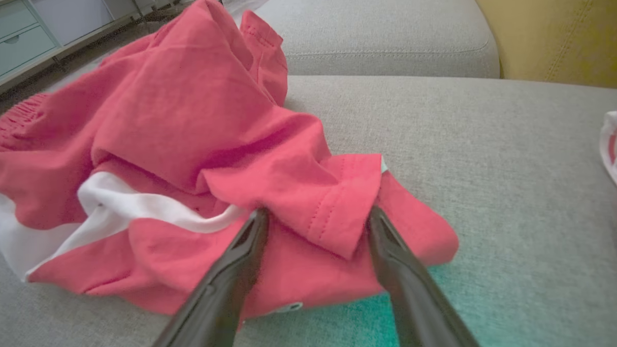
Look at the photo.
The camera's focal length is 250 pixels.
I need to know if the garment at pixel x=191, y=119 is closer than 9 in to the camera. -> yes
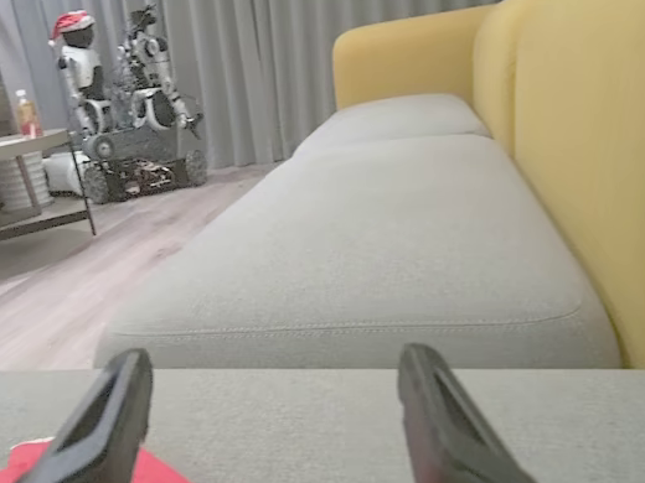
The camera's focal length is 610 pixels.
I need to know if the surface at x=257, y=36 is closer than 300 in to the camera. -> yes
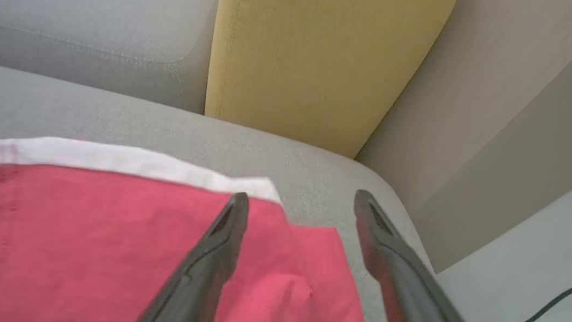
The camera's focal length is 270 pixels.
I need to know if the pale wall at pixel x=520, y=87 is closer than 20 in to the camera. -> yes
